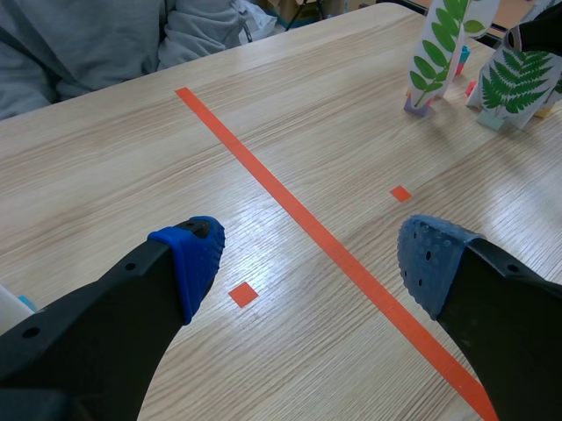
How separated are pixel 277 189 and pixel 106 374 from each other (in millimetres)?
334

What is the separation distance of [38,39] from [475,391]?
2.654 ft

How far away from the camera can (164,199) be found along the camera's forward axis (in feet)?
1.261

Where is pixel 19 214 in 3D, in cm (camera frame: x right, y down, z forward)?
(-28.1, -0.4, 36.2)

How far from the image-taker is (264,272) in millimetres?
336

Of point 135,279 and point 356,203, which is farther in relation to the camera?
point 356,203

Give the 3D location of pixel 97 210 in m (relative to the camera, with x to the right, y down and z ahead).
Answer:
(-0.202, -0.009, 0.370)

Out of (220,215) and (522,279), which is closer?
(522,279)

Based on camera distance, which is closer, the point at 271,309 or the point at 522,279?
the point at 522,279

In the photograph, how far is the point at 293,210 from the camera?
38.4cm

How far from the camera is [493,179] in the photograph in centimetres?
43.0

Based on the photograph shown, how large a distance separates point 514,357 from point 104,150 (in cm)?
45.7

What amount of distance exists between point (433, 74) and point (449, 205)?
0.602 feet

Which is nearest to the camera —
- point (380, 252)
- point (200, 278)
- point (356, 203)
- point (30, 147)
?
point (200, 278)

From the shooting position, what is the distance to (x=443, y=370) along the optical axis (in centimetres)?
28.8

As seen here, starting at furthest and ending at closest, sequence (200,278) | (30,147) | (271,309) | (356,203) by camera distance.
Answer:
(30,147) → (356,203) → (271,309) → (200,278)

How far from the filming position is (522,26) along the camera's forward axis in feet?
1.215

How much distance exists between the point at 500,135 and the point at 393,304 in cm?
32.6

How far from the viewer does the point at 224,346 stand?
29.1cm

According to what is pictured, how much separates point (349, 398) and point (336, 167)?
0.853 feet

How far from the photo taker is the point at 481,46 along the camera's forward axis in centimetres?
64.4

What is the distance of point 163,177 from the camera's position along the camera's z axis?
0.403 m

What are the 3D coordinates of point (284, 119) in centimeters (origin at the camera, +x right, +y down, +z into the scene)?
(0.1, -13.7, 48.1)
